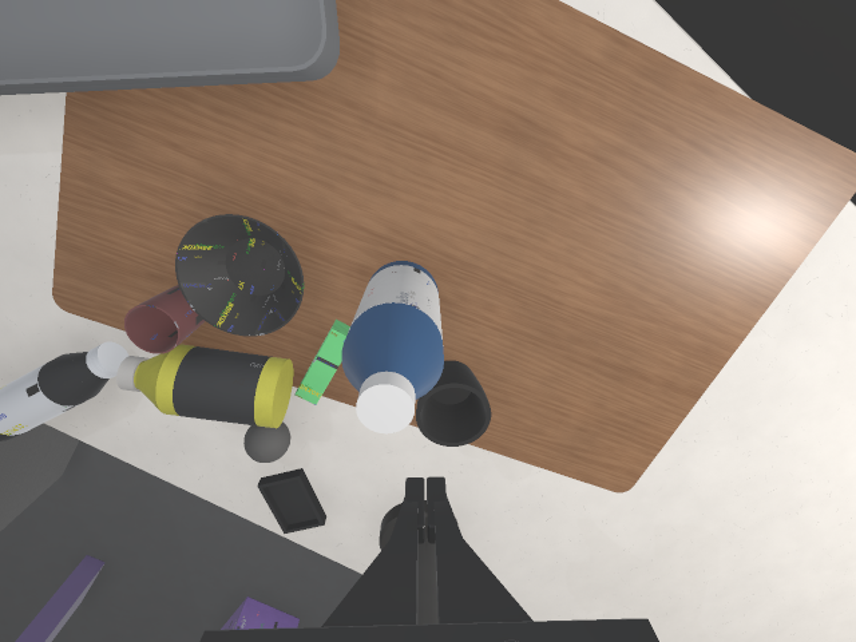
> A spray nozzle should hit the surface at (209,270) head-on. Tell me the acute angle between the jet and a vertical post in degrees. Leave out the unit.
55
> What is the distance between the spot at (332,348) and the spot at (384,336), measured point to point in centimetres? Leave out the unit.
15
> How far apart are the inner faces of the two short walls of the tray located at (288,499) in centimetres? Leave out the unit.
6
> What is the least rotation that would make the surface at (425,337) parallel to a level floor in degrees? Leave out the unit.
62
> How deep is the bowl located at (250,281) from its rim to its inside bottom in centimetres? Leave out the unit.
3
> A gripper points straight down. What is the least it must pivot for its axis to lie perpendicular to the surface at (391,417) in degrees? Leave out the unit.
0
